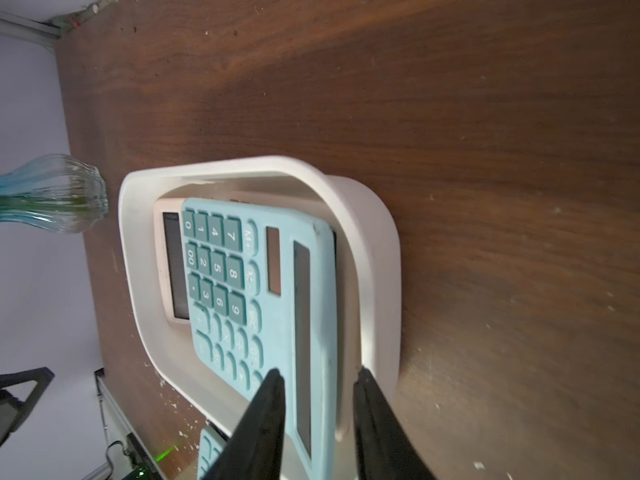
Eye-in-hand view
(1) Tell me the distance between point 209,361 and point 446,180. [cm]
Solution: ~19.5cm
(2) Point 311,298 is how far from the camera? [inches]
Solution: ~4.5in
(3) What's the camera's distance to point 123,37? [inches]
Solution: ~12.1in
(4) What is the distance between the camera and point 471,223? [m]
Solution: ~0.132m
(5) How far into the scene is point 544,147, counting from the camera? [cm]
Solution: ~11.2cm
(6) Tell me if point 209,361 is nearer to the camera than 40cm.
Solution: Yes
